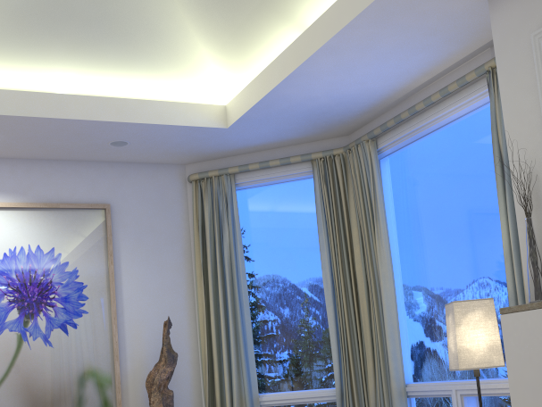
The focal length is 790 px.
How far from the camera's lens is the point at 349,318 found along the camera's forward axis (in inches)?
203

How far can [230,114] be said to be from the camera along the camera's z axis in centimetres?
499

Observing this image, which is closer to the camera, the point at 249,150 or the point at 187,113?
the point at 187,113

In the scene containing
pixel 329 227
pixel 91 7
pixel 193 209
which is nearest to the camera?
pixel 91 7

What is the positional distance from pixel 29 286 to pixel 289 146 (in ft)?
6.50

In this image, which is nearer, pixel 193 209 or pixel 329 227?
pixel 329 227

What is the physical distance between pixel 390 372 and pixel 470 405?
0.65 m

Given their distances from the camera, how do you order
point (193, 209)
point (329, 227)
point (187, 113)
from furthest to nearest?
point (193, 209) → point (329, 227) → point (187, 113)

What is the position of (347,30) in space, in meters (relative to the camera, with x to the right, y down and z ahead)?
(0.36, -0.81, 3.78)

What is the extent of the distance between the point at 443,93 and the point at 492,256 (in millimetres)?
924

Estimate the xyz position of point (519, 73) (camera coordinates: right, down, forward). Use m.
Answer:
(1.05, -0.54, 3.39)

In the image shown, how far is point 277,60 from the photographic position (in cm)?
438

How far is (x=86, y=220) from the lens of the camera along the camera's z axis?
535 cm

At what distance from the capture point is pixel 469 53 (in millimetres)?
4185

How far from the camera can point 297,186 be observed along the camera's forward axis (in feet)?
18.2

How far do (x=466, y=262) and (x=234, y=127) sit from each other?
1.67m

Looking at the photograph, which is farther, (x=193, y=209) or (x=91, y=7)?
(x=193, y=209)

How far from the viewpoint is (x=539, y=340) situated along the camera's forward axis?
10.1ft

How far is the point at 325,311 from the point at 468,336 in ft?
5.95

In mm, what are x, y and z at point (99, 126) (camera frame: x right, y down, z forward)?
(-1027, -460, 4787)

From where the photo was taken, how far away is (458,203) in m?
4.45

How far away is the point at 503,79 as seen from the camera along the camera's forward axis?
3.47 m

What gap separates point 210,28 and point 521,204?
2162mm
